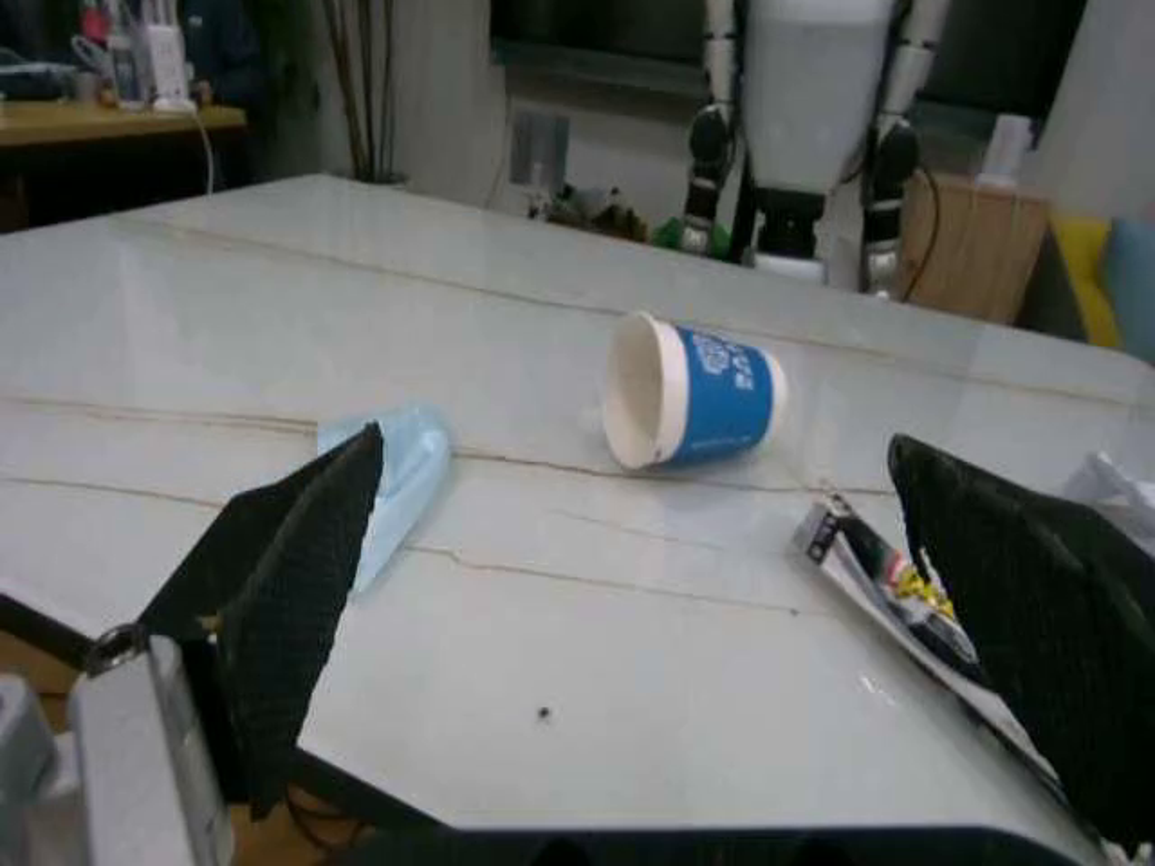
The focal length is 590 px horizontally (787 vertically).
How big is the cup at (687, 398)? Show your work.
Physical size ≈ 12.9 cm
Opposite edges: (607, 385), (781, 414)
Apparent size = √((781 − 607)² + (414 − 385)²) = 176 px
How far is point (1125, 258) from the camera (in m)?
1.686
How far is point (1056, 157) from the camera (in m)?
1.930
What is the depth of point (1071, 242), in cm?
184.9
